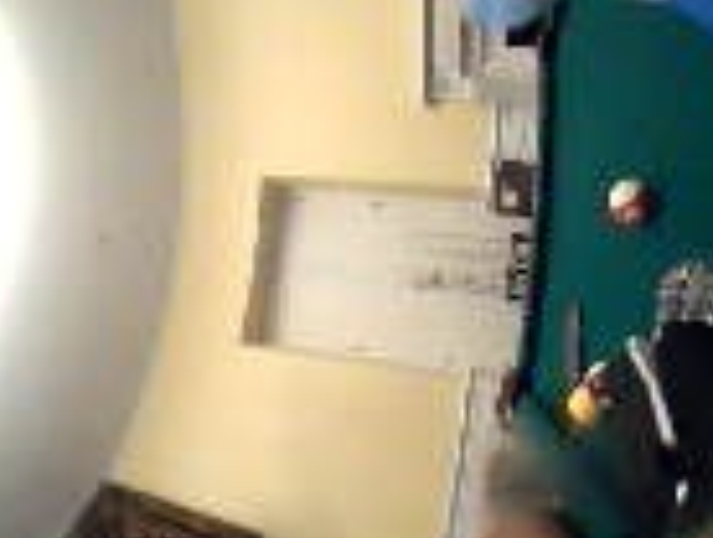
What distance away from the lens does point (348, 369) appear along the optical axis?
10.105ft

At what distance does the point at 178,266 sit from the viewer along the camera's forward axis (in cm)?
387.7

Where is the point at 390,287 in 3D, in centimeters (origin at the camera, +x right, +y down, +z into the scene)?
(27.4, 14.6, 327.7)

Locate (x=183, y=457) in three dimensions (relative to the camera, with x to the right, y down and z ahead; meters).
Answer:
(-1.464, 1.513, 2.977)

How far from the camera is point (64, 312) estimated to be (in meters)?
2.697

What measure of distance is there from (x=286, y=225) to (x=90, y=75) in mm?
2100

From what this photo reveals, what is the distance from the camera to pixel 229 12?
9.864 ft

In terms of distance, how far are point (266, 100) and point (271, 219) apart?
105.7 centimetres

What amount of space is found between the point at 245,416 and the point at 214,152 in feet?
7.650

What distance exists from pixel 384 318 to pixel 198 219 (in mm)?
2048

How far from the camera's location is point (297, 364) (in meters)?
3.198

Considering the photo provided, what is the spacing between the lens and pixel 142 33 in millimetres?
2934

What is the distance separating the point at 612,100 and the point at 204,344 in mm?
3600

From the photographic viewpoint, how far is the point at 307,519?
2.517 m

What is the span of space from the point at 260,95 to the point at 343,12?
0.965 metres

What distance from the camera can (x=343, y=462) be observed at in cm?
268.5

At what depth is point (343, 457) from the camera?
270.8cm

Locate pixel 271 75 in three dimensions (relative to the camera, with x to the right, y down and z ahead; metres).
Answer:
(-0.737, -1.612, 3.167)
